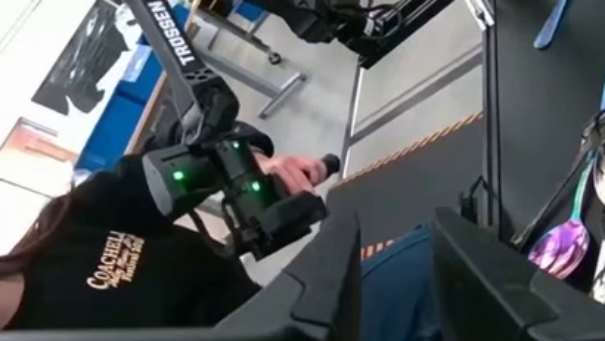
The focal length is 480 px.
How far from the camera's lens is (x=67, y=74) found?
3.642 m

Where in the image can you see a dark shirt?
[99,273]

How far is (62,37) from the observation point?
146.53 inches

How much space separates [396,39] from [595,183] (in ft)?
1.548

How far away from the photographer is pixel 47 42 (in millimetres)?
3685

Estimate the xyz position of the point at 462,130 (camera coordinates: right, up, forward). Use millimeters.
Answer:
(587, 146, 1693)

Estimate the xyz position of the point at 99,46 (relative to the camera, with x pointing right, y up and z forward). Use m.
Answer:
(-1.413, 0.874, 3.456)

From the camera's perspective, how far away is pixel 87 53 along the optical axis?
3.567m

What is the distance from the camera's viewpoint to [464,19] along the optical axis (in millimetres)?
2046

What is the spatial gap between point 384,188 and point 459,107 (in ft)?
1.532

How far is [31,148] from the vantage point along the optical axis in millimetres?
3650

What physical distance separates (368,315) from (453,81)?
1.448m

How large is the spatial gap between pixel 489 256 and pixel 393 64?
2515 mm

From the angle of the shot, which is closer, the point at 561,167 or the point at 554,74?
the point at 561,167

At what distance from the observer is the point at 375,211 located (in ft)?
6.558

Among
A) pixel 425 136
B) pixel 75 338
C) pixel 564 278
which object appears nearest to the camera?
pixel 75 338

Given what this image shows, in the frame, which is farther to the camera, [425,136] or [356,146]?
[356,146]

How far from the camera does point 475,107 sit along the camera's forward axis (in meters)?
1.703
